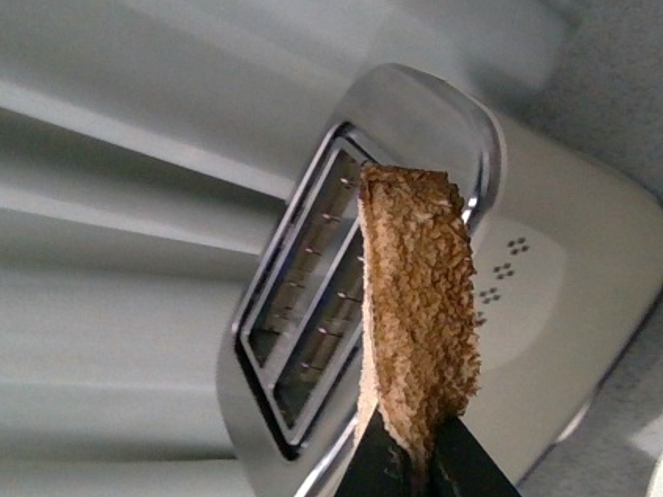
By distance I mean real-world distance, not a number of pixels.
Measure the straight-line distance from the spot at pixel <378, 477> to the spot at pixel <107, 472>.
53.0 cm.
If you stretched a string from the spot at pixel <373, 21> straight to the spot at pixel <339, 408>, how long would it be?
27.0 cm.
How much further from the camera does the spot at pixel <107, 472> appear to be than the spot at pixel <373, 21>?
10.1 cm.
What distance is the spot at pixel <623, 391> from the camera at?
37.9 cm.
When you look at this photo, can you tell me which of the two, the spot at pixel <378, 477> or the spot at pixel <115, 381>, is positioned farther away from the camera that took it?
The spot at pixel <115, 381>.
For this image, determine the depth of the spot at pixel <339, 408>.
30.7 cm.
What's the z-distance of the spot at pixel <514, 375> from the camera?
33.1 cm.
